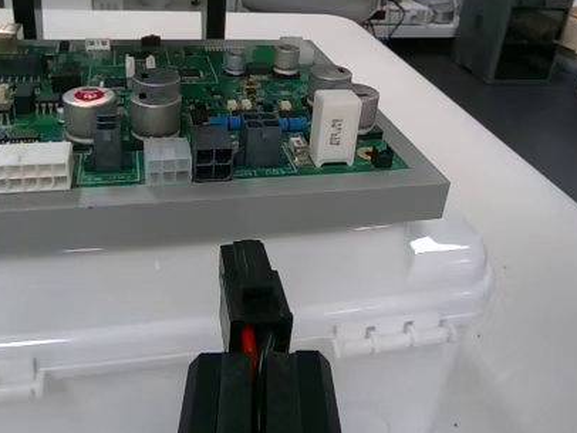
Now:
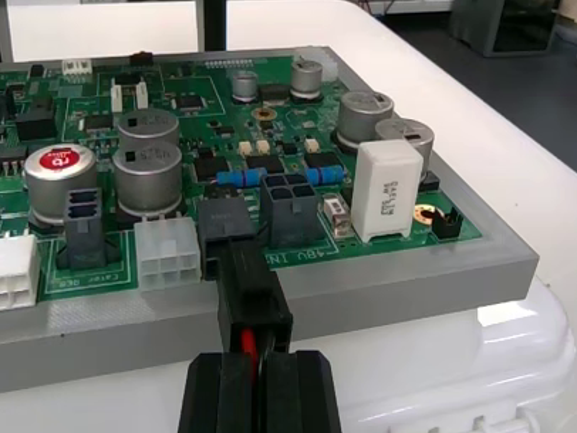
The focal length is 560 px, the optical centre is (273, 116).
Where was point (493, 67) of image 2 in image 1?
[493, 93]
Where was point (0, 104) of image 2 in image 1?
[37, 66]
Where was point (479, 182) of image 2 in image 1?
[453, 179]
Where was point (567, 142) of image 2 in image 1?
[562, 169]
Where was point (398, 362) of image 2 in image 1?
[343, 268]
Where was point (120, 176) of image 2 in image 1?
[133, 109]
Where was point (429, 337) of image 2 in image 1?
[369, 250]
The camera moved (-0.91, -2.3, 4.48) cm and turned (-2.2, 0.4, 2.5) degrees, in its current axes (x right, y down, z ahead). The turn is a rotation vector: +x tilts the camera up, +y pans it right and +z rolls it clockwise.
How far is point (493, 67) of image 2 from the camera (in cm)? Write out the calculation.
Same point in image 1: (493, 93)
Lens distortion: small
With the camera's turn undone = (493, 93) rotated by (2.2, -0.4, -2.5) degrees = (487, 62)
Disparity in x = 487 - 493 = -6 px, too small to triangulate
Depth by eye ≈ 254.5 cm
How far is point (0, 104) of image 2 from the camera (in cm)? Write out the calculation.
Same point in image 1: (37, 66)
Lens distortion: small
With the camera's turn undone = (37, 66) rotated by (2.2, -0.4, -2.5) degrees = (29, 55)
Disparity in y = 55 - 104 = -49 px
Pixels from centre = 55 - 116 = -61 px
Depth = (focal length * move down - pixels from centre * move ahead) / disparity = (560 * (-2.3) - (-61) * 4.48) / (-49) = (-1288 - (-273.28)) / (-49) = -1014.72 / (-49) = 20.7 cm
